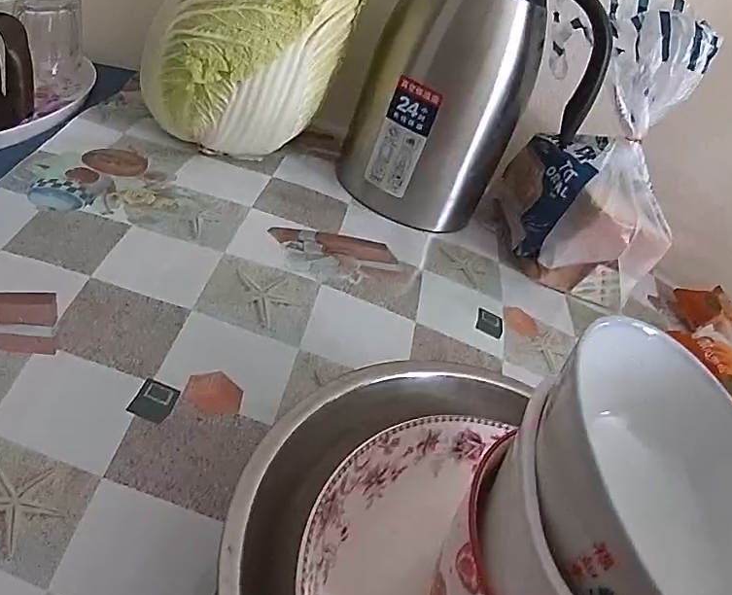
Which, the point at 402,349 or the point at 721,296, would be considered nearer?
the point at 402,349

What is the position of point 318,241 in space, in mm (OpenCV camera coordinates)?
(-33, -41, 431)

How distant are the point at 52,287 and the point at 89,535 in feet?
0.534

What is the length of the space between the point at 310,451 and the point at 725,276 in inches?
24.21

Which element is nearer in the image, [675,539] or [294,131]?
[675,539]

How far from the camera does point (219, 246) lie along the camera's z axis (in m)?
0.391

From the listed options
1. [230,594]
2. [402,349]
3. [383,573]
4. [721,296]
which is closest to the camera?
[230,594]

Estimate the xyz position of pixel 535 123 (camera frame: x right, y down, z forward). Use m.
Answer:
(0.169, -0.178, 0.563)

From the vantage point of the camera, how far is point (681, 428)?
19.7 centimetres

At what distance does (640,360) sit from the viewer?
19.1 centimetres

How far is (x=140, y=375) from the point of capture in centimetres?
29.1

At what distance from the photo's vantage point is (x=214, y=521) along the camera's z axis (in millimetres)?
245

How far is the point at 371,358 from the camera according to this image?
0.359 metres

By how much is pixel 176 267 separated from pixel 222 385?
9.7cm

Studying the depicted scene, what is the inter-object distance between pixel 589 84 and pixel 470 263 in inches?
7.00

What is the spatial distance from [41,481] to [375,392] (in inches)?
6.15

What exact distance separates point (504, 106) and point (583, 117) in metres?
0.062

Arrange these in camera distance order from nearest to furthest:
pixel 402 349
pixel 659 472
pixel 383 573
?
pixel 659 472 < pixel 383 573 < pixel 402 349

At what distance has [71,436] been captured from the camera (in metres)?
0.251

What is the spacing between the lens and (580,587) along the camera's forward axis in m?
0.133

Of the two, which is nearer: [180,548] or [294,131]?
[180,548]

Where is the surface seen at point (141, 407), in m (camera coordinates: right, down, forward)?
(-0.111, 0.052, 0.276)

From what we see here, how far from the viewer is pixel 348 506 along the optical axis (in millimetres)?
223
